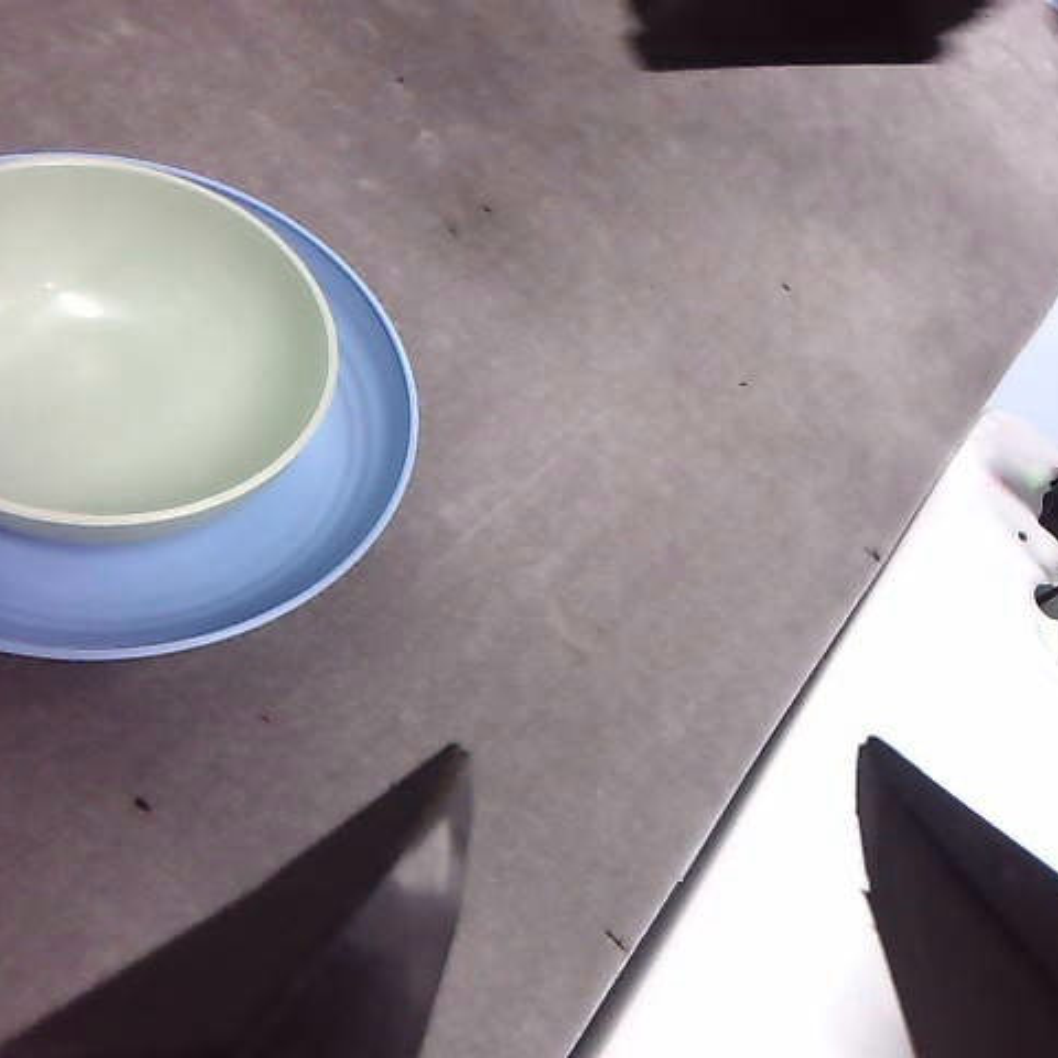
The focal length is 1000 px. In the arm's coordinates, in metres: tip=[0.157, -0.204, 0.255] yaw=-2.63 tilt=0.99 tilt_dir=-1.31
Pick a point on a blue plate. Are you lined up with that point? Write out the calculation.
Blue plate: pixel (29, 596)
Going straight down, the gripper lands at: (400, 1029)
Gap right in the picture ≈ -0.125 m
Gap up in the picture ≈ 0.101 m
Picture right, in the arm's axes = (cos(yaw), sin(yaw)) = (cos(-2.63), sin(-2.63)) = (-0.872, -0.490)
Picture up, in the arm's axes = (-sin(yaw), cos(yaw)) = (0.490, -0.872)
Move = gap right × picture right + gap up × picture up = -0.125 × (-0.872, -0.490) + 0.101 × (0.490, -0.872) = (0.158, -0.027) m
New position = tip + move = (0.157, -0.204) + (0.158, -0.027) = (0.315, -0.231) m
Length of the move = √(0.158² + (-0.027)²) = 0.160 m
Lined up (within 0.02 m)? 0.160 ≥ 0.02, so no
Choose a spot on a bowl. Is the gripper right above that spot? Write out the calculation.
Bowl: pixel (144, 340)
Going straight down, the gripper lands at: (400, 1029)
Gap right in the picture ≈ -0.120 m
Gap up in the picture ≈ 0.199 m
Picture right, in the arm's axes = (cos(yaw), sin(yaw)) = (cos(-2.63), sin(-2.63)) = (-0.872, -0.490)
Picture up, in the arm's axes = (-sin(yaw), cos(yaw)) = (0.490, -0.872)
Move = gap right × picture right + gap up × picture up = -0.120 × (-0.872, -0.490) + 0.199 × (0.490, -0.872) = (0.202, -0.115) m
New position = tip + move = (0.157, -0.204) + (0.202, -0.115) = (0.359, -0.319) m
Length of the move = √(0.202² + (-0.115)²) = 0.232 m
Lined up (within 0.02 m)? 0.232 ≥ 0.02, so no
